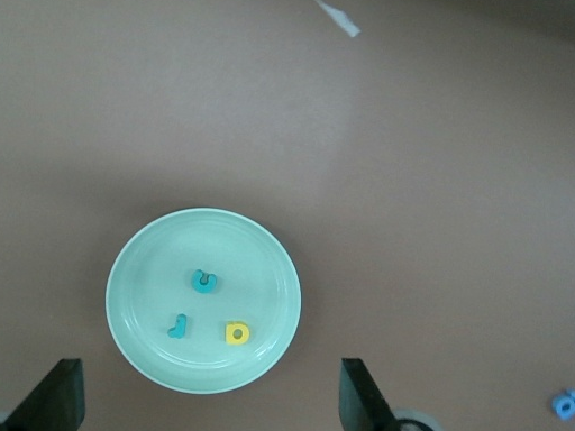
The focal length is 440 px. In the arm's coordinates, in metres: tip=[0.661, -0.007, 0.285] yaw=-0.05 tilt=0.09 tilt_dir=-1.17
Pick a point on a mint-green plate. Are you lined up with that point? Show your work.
Mint-green plate: at (218, 242)
Spot straight below the gripper: (219, 218)
Error right in the picture ≈ -0.002 m
Error up in the picture ≈ -0.029 m
Picture right, in the arm's axes = (cos(yaw), sin(yaw)) = (cos(-0.05), sin(-0.05)) = (0.999, -0.050)
Picture up, in the arm's axes = (-sin(yaw), cos(yaw)) = (0.050, 0.999)
Move = error right · picture right + error up · picture up = -0.002 · (0.999, -0.050) + (-0.029) · (0.050, 0.999) = (-0.003, -0.029) m
Goal = tip + move = (0.661, -0.007) + (-0.003, -0.029) = (0.658, -0.036) m
Length of the move = √((-0.003)² + (-0.029)²) = 0.029 m
Lined up (within 0.02 m)? 0.029 ≥ 0.02, so no
